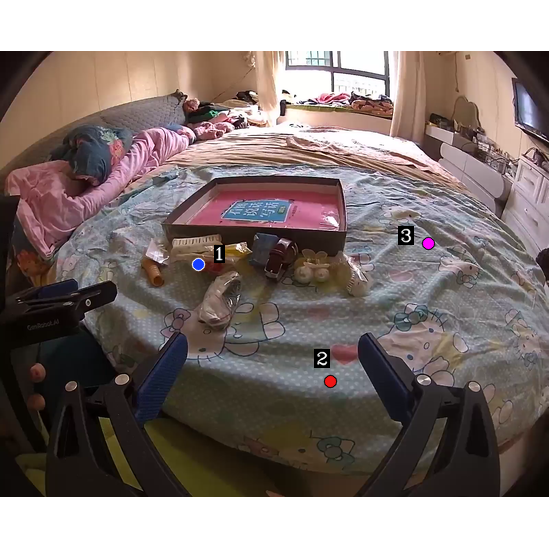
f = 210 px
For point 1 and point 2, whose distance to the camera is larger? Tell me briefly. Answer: Looks like point 1.
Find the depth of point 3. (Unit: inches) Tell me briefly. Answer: Around 11.4 inches.
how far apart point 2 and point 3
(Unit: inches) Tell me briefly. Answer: Around 11.6 inches.
